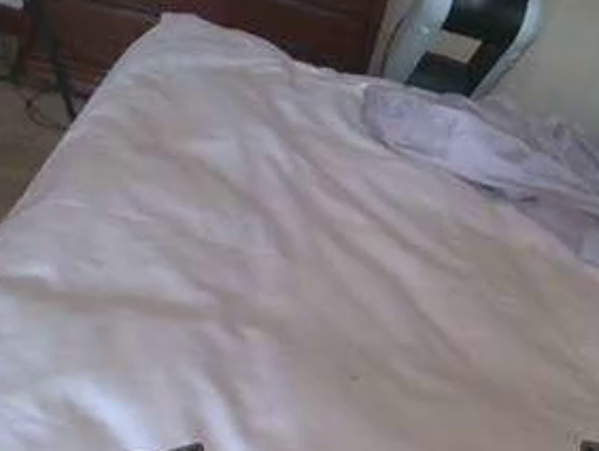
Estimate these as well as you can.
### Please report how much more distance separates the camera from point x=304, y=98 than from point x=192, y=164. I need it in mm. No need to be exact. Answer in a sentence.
Depth difference is 351 mm.

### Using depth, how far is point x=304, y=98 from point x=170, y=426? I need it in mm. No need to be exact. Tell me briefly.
Around 808 mm, point to point.

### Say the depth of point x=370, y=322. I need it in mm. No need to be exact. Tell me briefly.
About 667 mm.

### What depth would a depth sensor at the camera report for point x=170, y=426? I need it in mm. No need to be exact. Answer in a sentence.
That's 487 mm.

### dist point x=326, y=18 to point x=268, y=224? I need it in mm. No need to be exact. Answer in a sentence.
The distance is about 2214 mm.

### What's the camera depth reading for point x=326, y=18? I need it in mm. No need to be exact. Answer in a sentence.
The depth is 2891 mm.

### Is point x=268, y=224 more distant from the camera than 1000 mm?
No.

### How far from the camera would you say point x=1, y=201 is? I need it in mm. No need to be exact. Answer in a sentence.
It's roughly 2062 mm from the lens.

